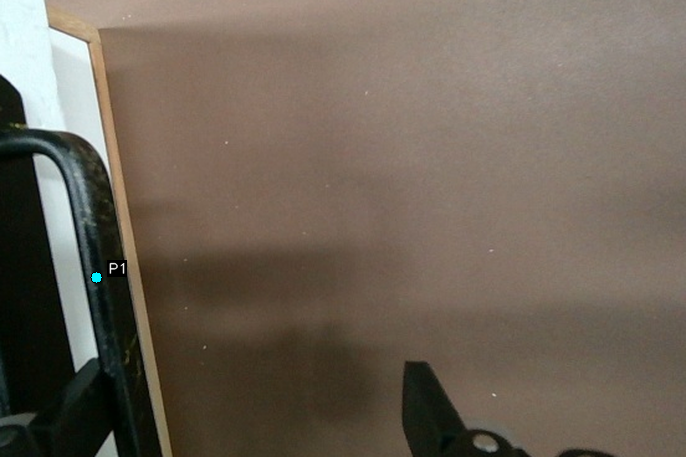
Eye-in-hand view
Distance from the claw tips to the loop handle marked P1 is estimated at 6.9 cm.
